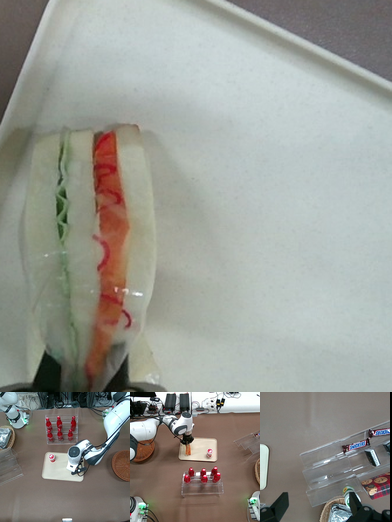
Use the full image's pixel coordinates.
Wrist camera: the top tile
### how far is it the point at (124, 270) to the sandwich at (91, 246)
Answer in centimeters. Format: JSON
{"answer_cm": 1.4}

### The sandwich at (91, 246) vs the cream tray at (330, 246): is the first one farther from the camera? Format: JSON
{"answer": false}

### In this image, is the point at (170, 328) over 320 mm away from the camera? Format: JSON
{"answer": false}

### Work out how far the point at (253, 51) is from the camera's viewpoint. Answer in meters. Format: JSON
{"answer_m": 0.202}

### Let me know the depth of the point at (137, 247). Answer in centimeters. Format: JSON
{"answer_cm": 15.4}

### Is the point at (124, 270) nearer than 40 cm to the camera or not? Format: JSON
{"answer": true}

